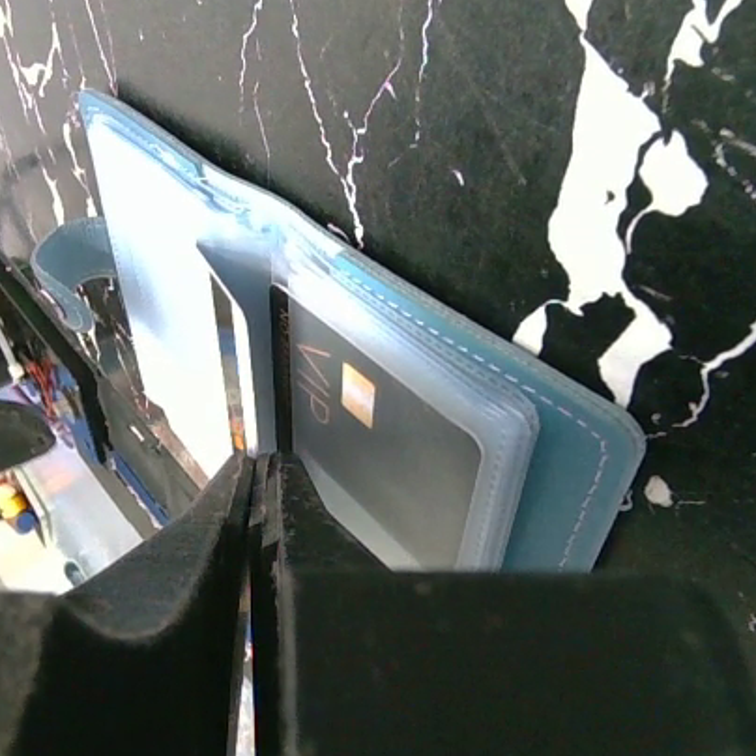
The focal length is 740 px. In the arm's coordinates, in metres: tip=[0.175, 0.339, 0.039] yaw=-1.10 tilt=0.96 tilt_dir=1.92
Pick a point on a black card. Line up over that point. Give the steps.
Black card: pixel (405, 463)
Going straight down, the gripper lands at: (321, 429)
Gap right in the image: about 0.023 m
Gap up in the image: about 0.012 m (measured in the arm's xy plane; from this camera angle, the point appears below the landing spot)
Image right, in the arm's axes = (cos(yaw), sin(yaw)) = (cos(-1.10), sin(-1.10)) = (0.454, -0.891)
Image up, in the arm's axes = (-sin(yaw), cos(yaw)) = (0.891, 0.454)
Move = gap right * image right + gap up * image up = 0.023 * (0.454, -0.891) + 0.012 * (0.891, 0.454) = (0.021, -0.015) m
Target = tip + move = (0.175, 0.339) + (0.021, -0.015) = (0.196, 0.324) m
Distance to move = sqrt(0.021^2 + (-0.015)^2) = 0.026 m
Lined up before moving (within 0.02 m)? 0.026 >= 0.02, so no
